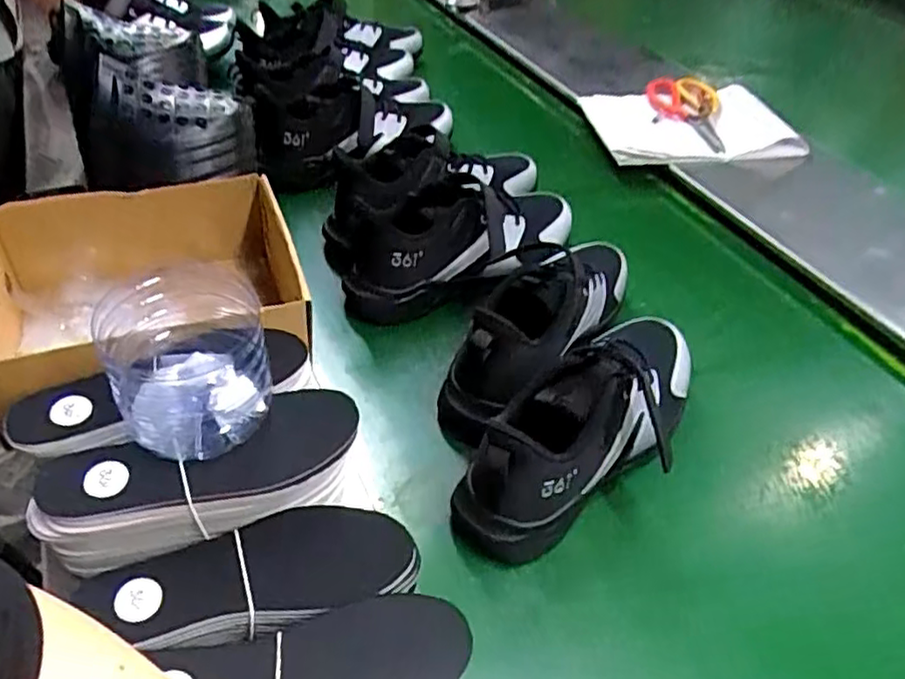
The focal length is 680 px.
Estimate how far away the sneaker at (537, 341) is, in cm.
62.4
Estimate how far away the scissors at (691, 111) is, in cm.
95.1
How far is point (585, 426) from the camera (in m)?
0.510
